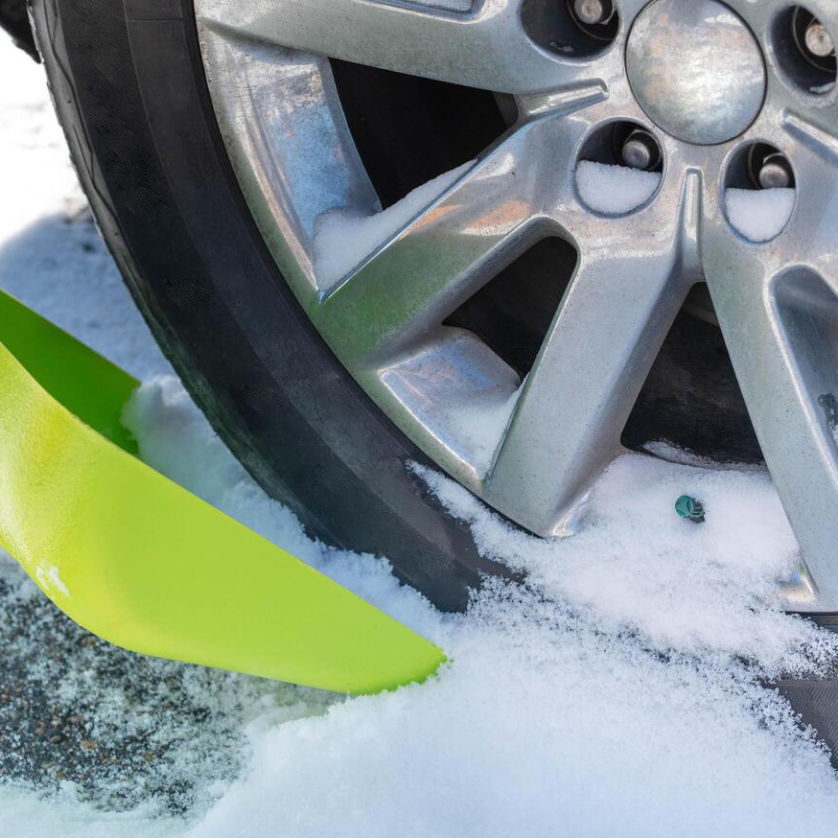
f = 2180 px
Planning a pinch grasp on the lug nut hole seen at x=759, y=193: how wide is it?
roughly 3.1 centimeters
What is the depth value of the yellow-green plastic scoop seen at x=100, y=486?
roughly 96.5 centimeters
